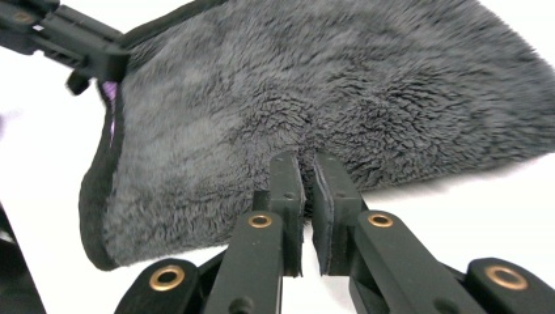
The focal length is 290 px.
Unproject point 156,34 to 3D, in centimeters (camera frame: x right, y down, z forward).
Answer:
(-8.6, -8.7, 20.3)

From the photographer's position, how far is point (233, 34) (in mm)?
184

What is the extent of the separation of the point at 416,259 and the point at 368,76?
0.349ft

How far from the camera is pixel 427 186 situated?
3.80 inches

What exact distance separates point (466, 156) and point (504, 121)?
0.02 meters

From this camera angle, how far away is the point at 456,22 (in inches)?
4.96

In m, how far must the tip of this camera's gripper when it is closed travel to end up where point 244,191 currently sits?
0.03

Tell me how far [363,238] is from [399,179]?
0.04m

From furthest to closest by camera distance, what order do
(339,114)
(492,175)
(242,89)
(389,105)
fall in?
(242,89) → (339,114) → (389,105) → (492,175)

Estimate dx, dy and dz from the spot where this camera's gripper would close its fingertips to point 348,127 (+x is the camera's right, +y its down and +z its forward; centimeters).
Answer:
(2.1, -1.9, 0.7)

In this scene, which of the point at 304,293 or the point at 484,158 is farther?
the point at 304,293

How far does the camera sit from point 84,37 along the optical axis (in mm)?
157

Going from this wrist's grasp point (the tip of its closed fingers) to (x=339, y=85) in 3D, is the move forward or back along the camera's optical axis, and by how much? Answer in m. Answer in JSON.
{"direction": "forward", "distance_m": 0.031}

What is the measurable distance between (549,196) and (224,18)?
19.4cm

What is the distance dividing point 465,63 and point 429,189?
0.05 m

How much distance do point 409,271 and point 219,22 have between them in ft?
0.62

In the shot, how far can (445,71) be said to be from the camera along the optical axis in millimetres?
111

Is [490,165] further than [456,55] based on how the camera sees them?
No

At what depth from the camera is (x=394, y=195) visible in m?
0.10

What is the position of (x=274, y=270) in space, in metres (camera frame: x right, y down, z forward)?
(-0.001, 0.022, 0.055)

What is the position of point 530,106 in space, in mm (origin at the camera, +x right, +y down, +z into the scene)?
(102, -20, 114)

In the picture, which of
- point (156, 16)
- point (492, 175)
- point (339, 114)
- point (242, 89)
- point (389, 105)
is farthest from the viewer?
point (156, 16)

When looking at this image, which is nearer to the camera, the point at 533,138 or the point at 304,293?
the point at 533,138

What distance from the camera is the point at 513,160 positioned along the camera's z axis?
9.2 cm

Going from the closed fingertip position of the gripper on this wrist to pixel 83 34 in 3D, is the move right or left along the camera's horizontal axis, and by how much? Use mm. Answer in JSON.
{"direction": "left", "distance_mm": 117}

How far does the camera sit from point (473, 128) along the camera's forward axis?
95 millimetres

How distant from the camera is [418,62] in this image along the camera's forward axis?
0.13 metres
